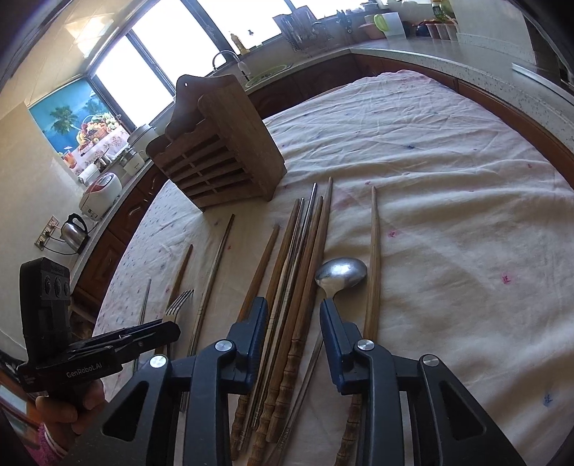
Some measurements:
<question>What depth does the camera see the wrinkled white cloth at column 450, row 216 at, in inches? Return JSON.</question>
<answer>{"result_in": 5.1}</answer>
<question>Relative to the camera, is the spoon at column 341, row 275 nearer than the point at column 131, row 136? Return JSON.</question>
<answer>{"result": true}</answer>
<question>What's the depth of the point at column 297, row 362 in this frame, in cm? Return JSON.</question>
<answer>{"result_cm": 11.8}</answer>
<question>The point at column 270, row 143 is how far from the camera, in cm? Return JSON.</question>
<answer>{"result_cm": 24.9}</answer>
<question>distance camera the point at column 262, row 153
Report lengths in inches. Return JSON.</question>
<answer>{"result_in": 9.4}</answer>
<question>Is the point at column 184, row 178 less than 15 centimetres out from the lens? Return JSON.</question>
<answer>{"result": false}</answer>
